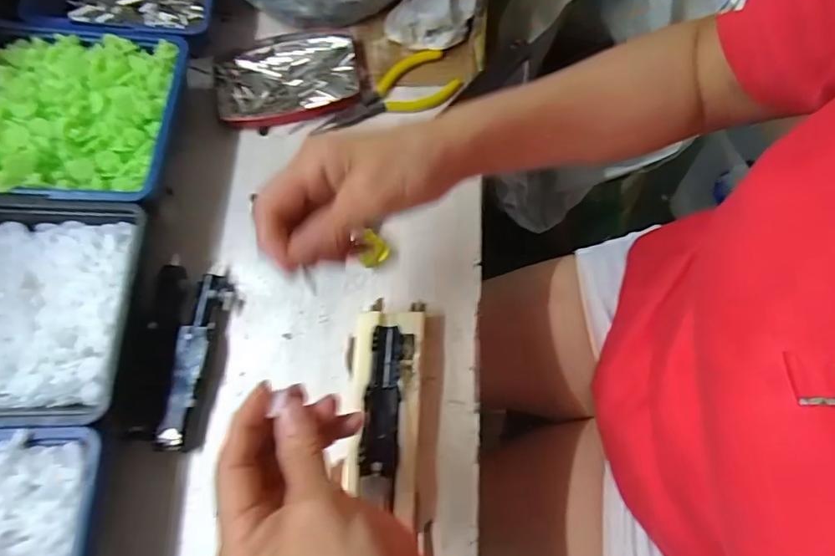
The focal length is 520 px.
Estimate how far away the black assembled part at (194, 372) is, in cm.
35.9
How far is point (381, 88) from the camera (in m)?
0.425
